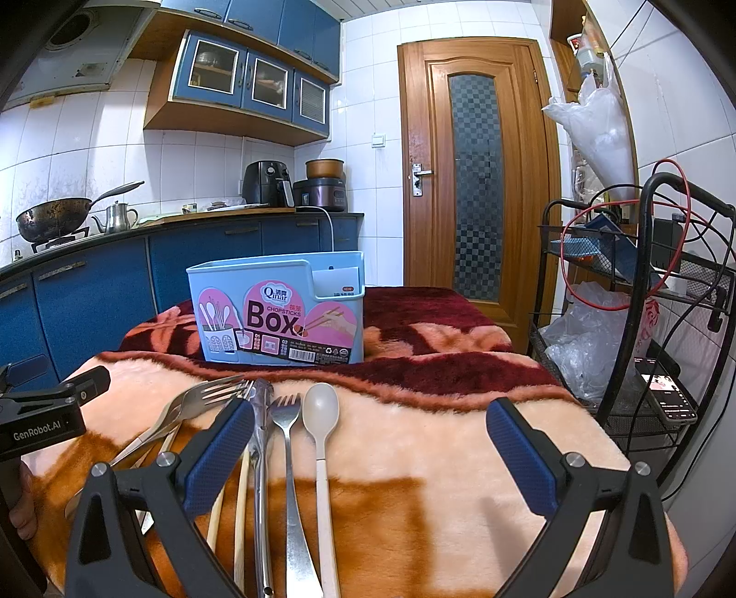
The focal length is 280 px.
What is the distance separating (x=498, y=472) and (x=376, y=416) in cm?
9.7

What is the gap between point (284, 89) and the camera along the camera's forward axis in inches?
42.82

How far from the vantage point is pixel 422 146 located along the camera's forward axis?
4.102 feet

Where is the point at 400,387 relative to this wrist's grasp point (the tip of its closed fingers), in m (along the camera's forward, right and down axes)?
(0.106, 0.026, 0.021)

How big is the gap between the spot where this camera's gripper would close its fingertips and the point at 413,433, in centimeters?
7.1

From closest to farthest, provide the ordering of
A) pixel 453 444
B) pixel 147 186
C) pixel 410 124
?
1. pixel 453 444
2. pixel 147 186
3. pixel 410 124

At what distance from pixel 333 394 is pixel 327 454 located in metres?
0.05

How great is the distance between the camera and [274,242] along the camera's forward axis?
3.497 feet

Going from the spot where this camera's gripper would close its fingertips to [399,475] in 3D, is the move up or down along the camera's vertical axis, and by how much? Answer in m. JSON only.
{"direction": "down", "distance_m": 0.054}

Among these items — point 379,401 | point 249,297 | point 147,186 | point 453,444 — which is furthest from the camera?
point 147,186

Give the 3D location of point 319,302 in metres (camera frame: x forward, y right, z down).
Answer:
(0.260, -0.046, -0.015)

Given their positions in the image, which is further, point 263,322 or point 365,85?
point 365,85

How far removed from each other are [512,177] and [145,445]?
1569 mm

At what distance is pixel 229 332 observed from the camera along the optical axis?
26.8 centimetres

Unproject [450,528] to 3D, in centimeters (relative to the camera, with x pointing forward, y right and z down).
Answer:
(10.7, 4.0, 10.3)

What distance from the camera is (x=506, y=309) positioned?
1383 millimetres

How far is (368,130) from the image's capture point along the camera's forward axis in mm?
1419

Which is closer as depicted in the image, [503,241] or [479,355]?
[479,355]

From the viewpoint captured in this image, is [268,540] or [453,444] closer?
[268,540]

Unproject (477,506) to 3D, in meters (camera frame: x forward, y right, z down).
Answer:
(0.118, 0.057, 0.099)

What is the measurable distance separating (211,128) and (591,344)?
166.9 centimetres

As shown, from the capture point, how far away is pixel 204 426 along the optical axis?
178 millimetres

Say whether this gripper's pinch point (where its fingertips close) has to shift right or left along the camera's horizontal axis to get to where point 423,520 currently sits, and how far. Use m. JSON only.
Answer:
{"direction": "right", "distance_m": 0.026}

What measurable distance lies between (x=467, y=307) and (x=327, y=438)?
34.2cm

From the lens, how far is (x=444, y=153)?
1231 millimetres

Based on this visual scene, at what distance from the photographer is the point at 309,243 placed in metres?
1.26

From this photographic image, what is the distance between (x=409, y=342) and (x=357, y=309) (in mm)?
96
